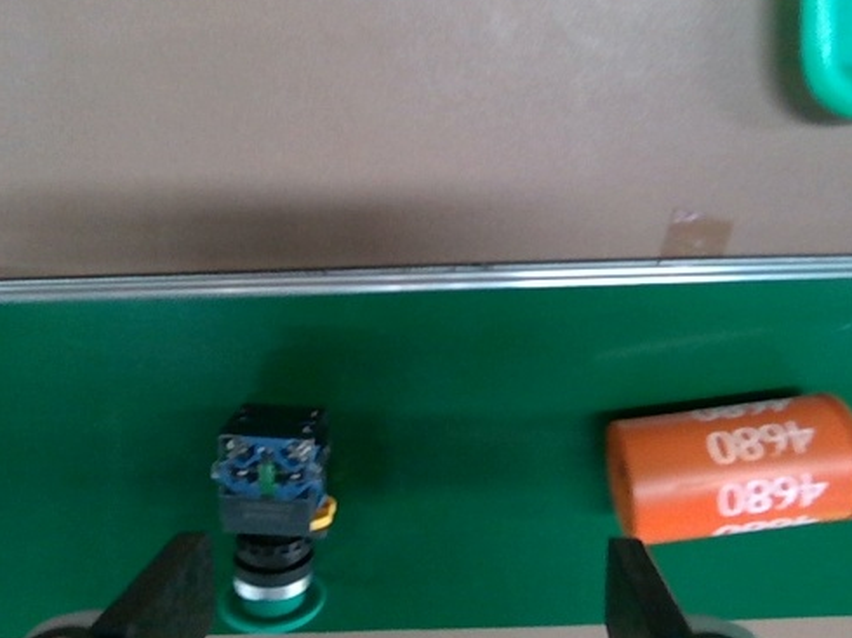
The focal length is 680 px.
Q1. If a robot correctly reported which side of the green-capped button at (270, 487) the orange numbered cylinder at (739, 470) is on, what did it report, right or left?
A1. right

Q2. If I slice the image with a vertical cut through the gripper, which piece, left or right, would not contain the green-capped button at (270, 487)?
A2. right

